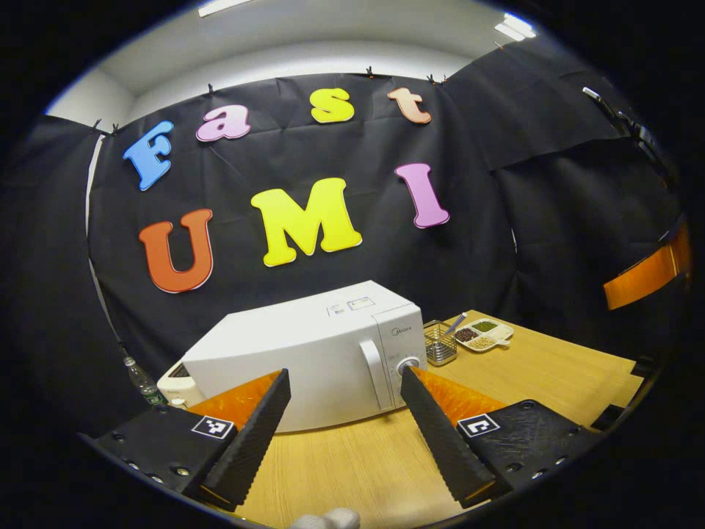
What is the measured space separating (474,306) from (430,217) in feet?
1.458

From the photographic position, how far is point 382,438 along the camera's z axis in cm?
28.9

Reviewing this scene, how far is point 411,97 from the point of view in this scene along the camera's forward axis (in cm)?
81.4

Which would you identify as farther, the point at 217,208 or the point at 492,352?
the point at 217,208

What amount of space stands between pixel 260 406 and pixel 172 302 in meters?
0.759

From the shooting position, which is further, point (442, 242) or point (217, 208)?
point (442, 242)

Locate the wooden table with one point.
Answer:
(542, 368)

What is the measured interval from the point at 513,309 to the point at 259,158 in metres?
1.237

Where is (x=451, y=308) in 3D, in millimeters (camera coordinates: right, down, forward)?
(384, 191, 840)

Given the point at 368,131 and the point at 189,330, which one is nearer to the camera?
the point at 189,330

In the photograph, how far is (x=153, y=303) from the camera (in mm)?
578

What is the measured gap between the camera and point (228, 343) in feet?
1.033

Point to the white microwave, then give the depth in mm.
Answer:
(315, 353), 297 mm

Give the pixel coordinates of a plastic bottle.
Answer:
(140, 379)

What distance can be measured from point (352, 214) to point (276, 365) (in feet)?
2.064

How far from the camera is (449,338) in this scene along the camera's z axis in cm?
50.0

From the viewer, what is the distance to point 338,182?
2.575 feet

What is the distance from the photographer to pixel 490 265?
833 mm

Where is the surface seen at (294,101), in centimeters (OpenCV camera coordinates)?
(-23.9, -77.1, 73.2)

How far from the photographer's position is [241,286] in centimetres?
69.0
